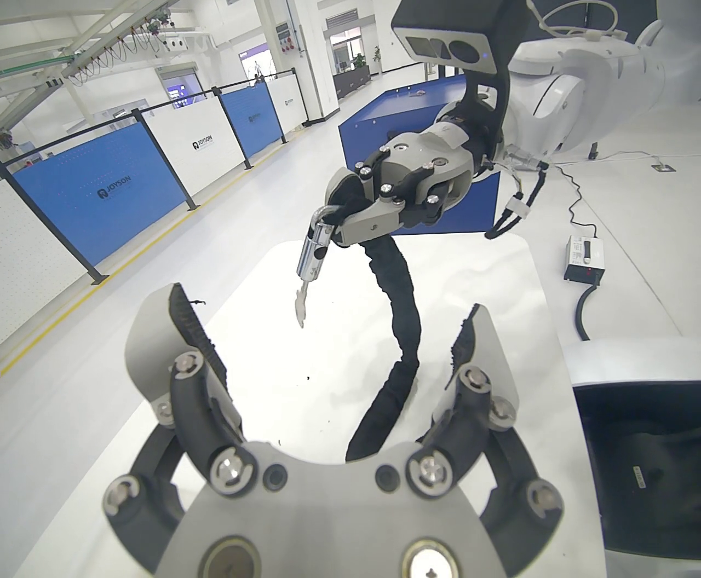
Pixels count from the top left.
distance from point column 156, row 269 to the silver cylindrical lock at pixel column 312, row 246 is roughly 101.8 in
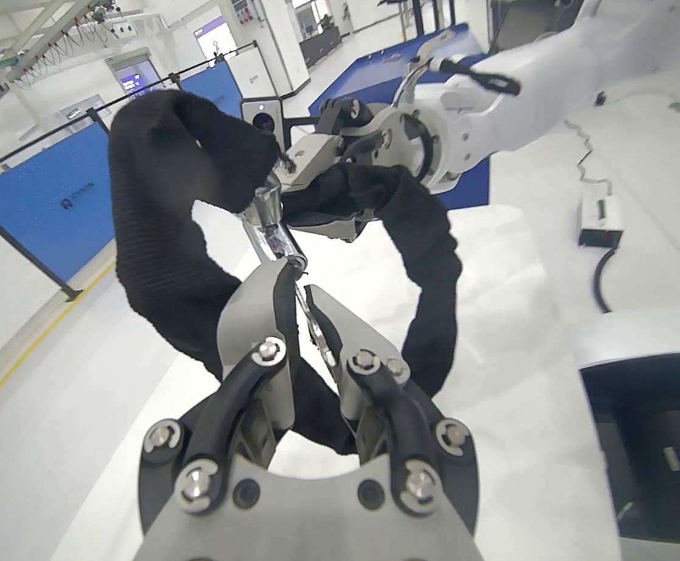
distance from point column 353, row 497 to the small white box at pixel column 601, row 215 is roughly 61.4 in
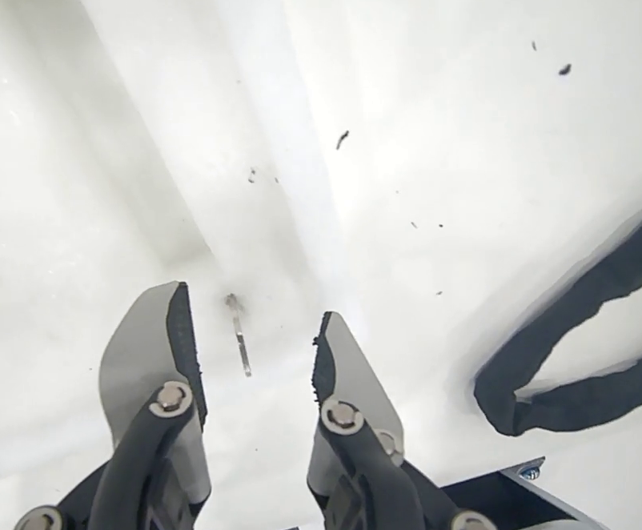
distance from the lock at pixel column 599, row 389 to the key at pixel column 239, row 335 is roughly 10.3 in
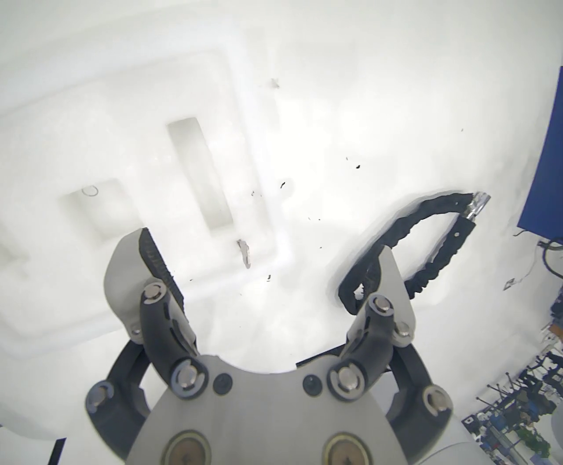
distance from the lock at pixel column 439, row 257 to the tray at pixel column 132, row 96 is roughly 17.5 in
